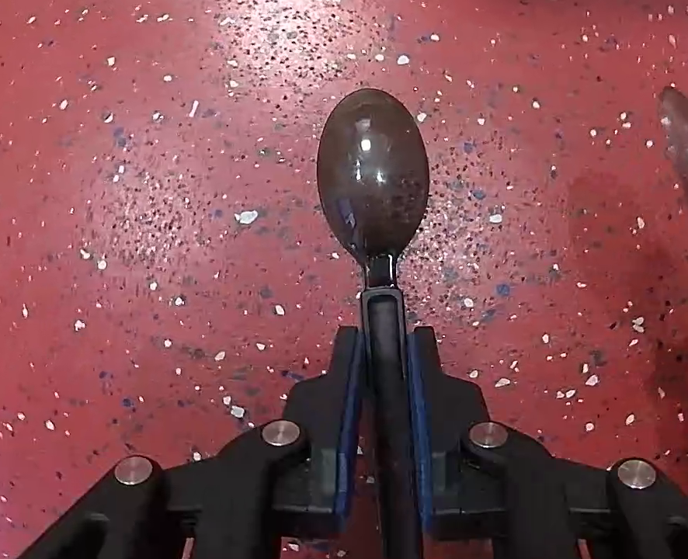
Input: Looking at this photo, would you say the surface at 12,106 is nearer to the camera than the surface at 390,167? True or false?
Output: False
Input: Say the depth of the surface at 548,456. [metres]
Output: Maybe 0.073 m.
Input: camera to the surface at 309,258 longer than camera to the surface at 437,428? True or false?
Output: True
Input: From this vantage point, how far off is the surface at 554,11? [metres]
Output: It's 0.144 m away.
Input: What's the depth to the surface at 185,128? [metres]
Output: Roughly 0.146 m from the viewpoint.
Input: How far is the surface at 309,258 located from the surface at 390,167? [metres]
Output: roughly 0.036 m
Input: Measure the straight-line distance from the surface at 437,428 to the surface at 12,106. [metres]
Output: It comes to 0.192 m.
